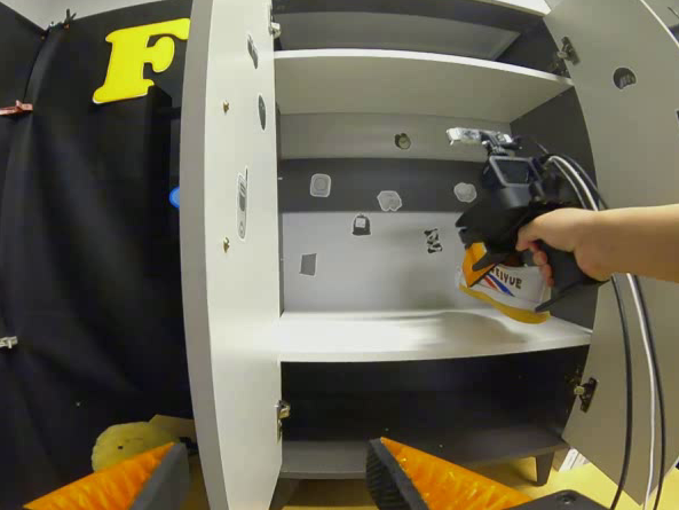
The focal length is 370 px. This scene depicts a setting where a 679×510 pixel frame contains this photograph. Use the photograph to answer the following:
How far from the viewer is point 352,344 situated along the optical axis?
0.465 m

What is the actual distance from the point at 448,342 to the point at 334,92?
49.0 cm

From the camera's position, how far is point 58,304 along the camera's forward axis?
2.440 feet

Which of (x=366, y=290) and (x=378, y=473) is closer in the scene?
(x=378, y=473)

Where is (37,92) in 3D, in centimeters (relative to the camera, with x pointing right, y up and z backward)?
(-83.2, 56.9, -68.7)

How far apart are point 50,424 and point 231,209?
105.2 cm

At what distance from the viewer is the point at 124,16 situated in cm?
72.2

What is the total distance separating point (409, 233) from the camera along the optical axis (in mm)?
721

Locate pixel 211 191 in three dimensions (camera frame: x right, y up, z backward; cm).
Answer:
(-6.9, 4.0, -19.0)

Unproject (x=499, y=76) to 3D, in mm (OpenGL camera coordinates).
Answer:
(270, 320, -480)

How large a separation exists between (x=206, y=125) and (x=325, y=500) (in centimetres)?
59.9

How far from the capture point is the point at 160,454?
0.115 metres

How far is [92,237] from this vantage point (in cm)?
75.7

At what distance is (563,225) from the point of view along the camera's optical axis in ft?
0.995

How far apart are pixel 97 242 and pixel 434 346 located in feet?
2.625

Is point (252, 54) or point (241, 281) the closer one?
point (241, 281)

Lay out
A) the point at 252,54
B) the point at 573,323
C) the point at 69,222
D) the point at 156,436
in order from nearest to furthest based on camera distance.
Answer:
the point at 252,54
the point at 573,323
the point at 156,436
the point at 69,222

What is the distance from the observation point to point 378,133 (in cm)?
70.5

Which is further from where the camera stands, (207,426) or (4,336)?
(4,336)

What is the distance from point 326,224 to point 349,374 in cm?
33.3

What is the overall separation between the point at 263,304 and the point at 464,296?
1.739 ft

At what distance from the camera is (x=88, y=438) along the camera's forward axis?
774mm

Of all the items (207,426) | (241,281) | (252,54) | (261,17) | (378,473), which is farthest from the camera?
(261,17)
